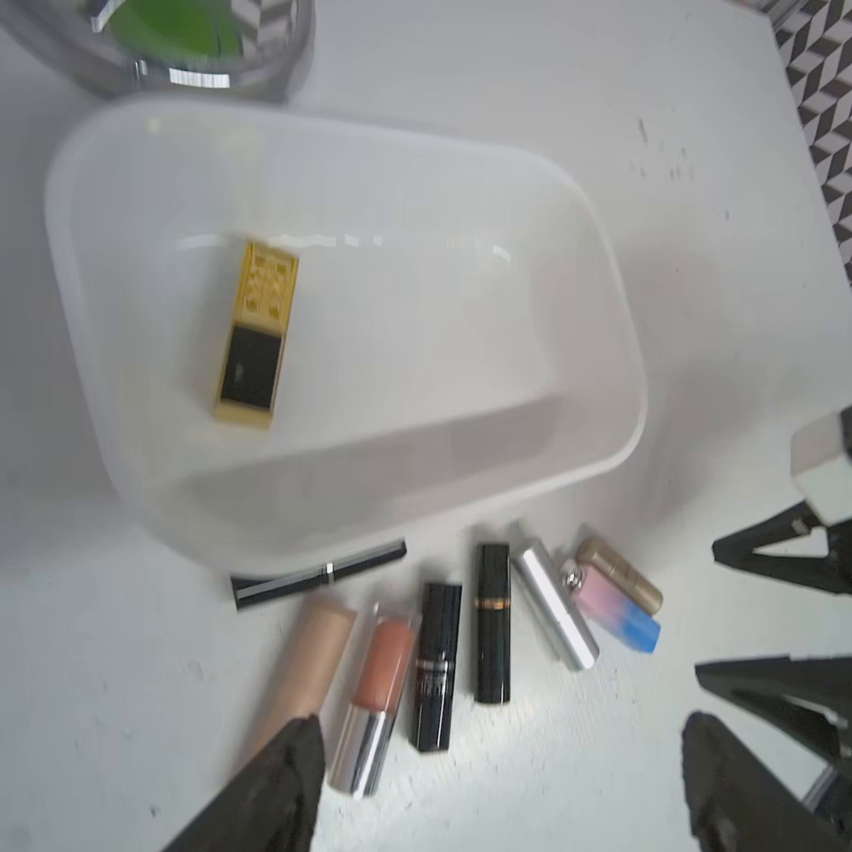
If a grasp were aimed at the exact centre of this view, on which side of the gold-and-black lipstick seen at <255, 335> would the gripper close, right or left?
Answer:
right
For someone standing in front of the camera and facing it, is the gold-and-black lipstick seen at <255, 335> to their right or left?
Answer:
right
